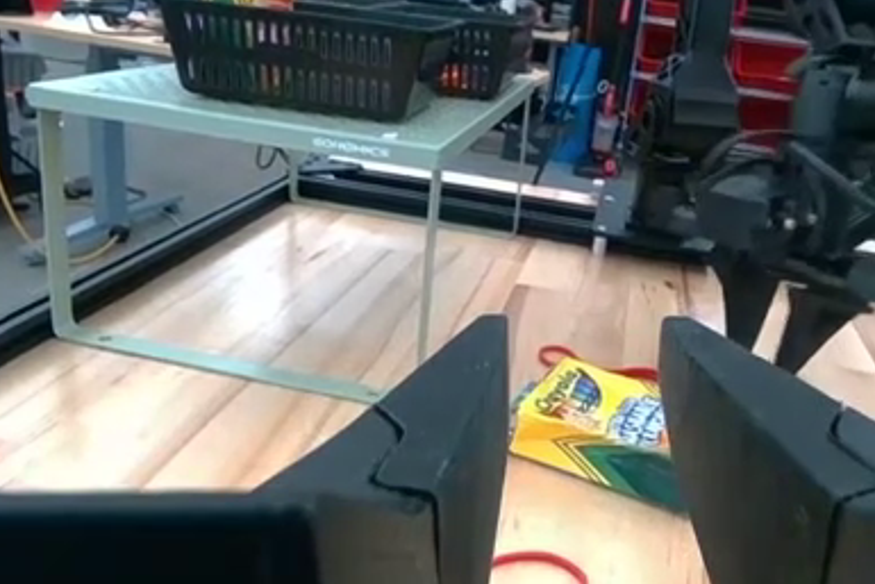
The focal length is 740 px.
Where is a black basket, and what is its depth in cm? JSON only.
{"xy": [317, 60], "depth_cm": 39.3}
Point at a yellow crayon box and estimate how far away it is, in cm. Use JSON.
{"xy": [589, 426], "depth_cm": 37.8}
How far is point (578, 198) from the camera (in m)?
0.78
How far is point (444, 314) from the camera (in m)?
0.53
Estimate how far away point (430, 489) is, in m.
0.06
